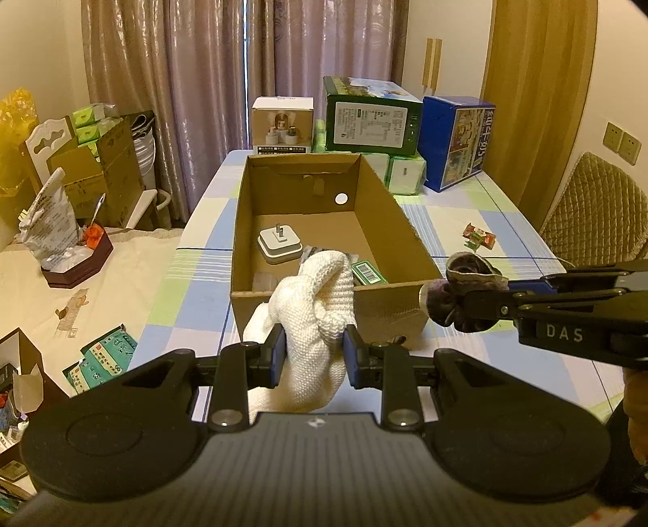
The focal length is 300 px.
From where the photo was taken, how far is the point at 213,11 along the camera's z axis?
42.71 inches

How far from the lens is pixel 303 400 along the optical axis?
137 millimetres

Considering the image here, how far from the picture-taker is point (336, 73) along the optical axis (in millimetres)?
1351

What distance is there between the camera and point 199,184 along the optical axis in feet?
5.625

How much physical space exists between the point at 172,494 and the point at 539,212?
4.543 ft

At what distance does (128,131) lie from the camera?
3.676 ft

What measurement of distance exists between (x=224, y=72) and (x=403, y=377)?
1.675m

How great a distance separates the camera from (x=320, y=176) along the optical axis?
0.549 meters

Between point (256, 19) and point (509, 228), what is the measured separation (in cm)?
142.5

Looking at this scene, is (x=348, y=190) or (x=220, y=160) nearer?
(x=348, y=190)

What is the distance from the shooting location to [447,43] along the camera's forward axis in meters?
0.842

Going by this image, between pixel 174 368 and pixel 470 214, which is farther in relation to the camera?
pixel 470 214

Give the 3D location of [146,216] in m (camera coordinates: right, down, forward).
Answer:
(-0.800, -0.190, 1.258)

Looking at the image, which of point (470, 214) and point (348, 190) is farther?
point (470, 214)

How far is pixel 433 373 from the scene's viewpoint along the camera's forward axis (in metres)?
0.088

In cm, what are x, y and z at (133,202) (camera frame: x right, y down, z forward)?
(-84.8, -25.3, 120.9)

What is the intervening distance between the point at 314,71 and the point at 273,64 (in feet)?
0.694

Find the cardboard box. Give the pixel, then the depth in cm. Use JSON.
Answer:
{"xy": [405, 227], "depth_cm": 37.4}
